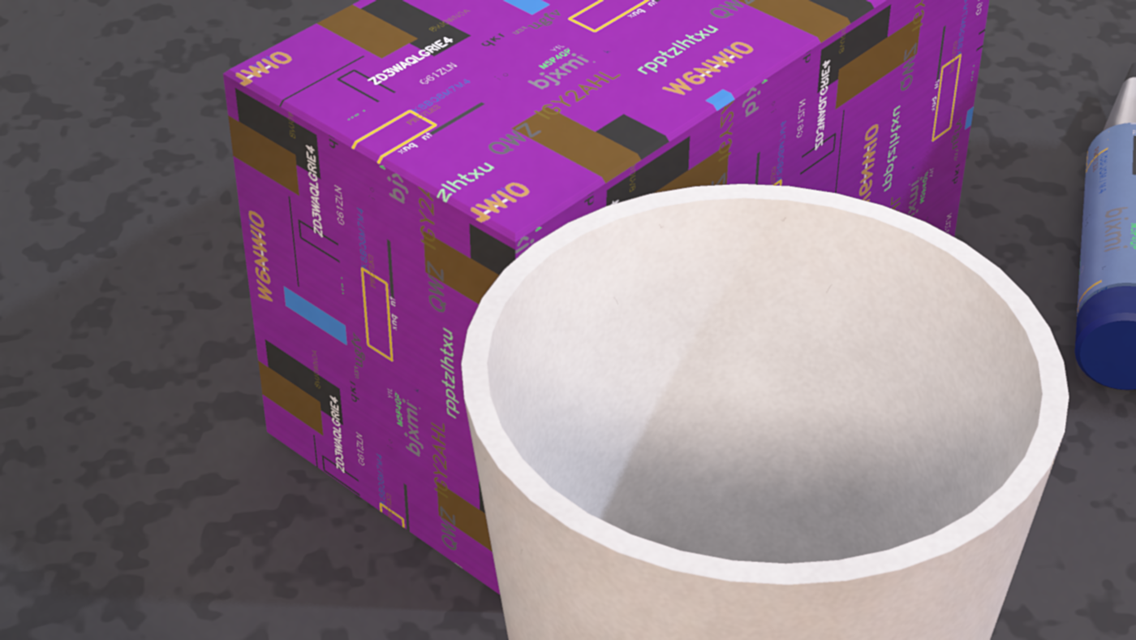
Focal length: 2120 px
(1) distance pixel [946, 156] and the box at [520, 147]
Solution: about 11.3 cm
(2) For pixel [966, 470] and pixel [432, 71], which is farther from the camera?
Solution: pixel [432, 71]
(3) Compute the depth of the box at [520, 147] in camera coordinates.
Solution: about 32.7 cm
(4) Tell me how far into the scene pixel [924, 412] sits, measured from the camera.
Solution: about 28.3 cm
(5) Need the farther of pixel [247, 319] and pixel [380, 44] from the camera.
Solution: pixel [247, 319]
(6) Camera-to-pixel [946, 156] range?
Solution: about 40.6 cm
(7) Pixel [824, 109] — depth?
Solution: about 36.2 cm
(8) Determine the distance from pixel [924, 412] to pixel [966, 470].
Solution: about 1.0 cm
